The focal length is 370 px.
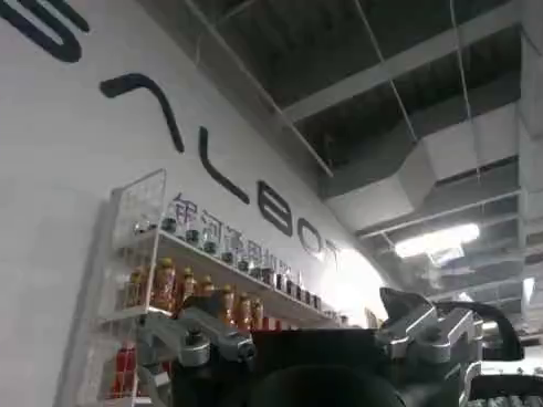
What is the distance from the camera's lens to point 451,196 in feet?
12.808

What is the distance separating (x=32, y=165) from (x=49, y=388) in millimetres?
758

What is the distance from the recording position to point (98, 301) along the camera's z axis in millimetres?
1328

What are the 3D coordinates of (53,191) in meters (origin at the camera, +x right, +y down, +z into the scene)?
(-0.801, -0.042, 1.375)

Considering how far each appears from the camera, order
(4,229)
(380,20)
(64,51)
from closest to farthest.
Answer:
(4,229) → (64,51) → (380,20)

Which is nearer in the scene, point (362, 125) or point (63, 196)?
point (63, 196)

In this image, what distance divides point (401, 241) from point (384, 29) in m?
2.558

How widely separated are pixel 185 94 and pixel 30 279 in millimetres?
1511

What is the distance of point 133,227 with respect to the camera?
4.997 feet

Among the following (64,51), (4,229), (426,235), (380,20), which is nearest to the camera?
(4,229)

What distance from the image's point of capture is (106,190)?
1.584 meters

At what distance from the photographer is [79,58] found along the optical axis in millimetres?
1722

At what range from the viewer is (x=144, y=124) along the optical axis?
1939 mm

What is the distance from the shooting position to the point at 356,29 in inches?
115.97

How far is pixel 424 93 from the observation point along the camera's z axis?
128.18 inches

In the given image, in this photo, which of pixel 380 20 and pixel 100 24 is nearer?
pixel 100 24

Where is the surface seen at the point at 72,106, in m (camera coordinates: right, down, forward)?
(-0.845, -0.410, 1.590)

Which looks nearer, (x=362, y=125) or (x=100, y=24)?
(x=100, y=24)

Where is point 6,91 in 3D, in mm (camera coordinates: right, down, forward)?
(-963, -407, 1366)

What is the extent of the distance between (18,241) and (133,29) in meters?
1.473

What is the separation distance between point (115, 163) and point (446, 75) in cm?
275.7

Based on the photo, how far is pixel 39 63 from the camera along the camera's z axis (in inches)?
60.29

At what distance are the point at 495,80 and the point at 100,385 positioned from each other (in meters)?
3.515
